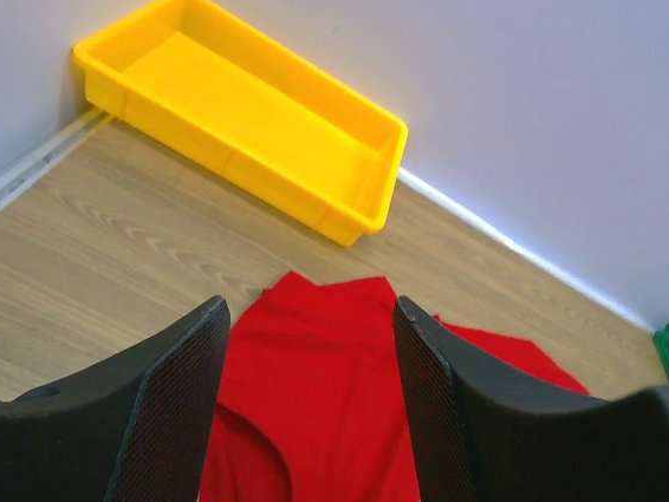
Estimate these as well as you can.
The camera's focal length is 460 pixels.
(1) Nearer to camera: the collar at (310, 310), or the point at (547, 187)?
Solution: collar at (310, 310)
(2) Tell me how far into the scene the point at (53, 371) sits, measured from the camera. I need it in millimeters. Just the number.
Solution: 341
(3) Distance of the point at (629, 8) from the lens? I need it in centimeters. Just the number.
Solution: 51.9
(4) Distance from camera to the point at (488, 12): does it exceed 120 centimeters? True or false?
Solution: false
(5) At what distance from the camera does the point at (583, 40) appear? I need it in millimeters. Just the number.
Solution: 552
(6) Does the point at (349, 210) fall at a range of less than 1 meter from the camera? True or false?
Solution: true
